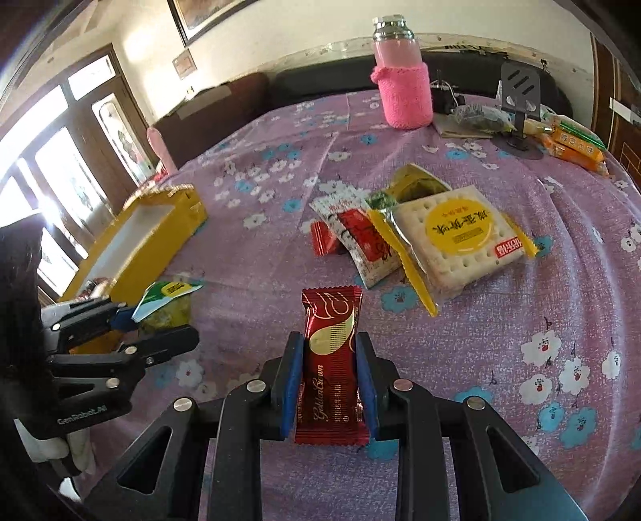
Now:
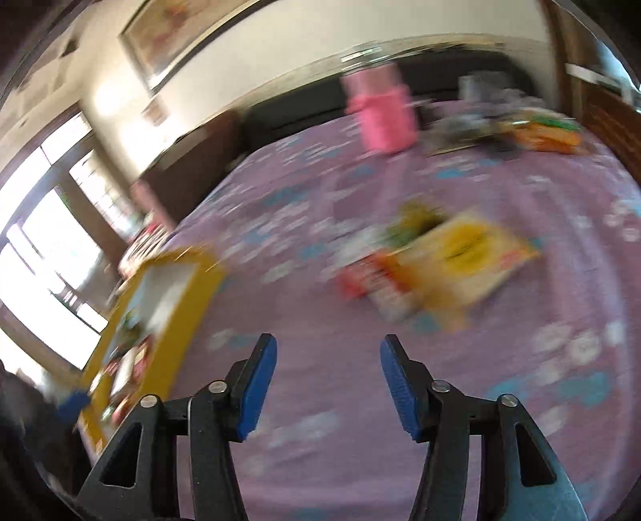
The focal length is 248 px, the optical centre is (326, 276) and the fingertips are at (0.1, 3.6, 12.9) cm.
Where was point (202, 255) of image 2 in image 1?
[183, 197]
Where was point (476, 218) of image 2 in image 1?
[476, 198]
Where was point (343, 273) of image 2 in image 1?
[320, 228]
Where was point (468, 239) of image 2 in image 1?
[463, 217]
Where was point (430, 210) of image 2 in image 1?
[426, 180]
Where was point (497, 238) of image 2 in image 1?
[497, 224]
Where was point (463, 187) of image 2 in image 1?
[471, 171]
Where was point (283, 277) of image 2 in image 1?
[259, 226]
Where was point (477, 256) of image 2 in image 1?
[470, 237]
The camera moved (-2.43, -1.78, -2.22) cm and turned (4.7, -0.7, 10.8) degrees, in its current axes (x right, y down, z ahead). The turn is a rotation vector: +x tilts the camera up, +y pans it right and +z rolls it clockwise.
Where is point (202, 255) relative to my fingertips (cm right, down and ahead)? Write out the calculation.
In image 1: (183, 197)
Lens distortion: too large to triangulate
Depth ≈ 27.4 cm
Right of the camera ≈ -15.1 cm
Down from the camera ≈ -2.5 cm
Offset = (right, down, depth) − fingertips = (-15.1, -2.5, 27.4) − (0.1, 3.6, 12.9) = (-15.2, -6.1, 14.5) cm
Is that point where the fingertips would close? no
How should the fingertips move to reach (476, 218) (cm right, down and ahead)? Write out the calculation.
In image 1: (476, 198)
Lens distortion: too large to triangulate
Depth ≈ 18.1 cm
Right of the camera ≈ 12.9 cm
Down from the camera ≈ -5.0 cm
Offset = (right, down, depth) − fingertips = (12.9, -5.0, 18.1) − (0.1, 3.6, 12.9) = (12.8, -8.6, 5.2) cm
Is that point where the fingertips would close? no
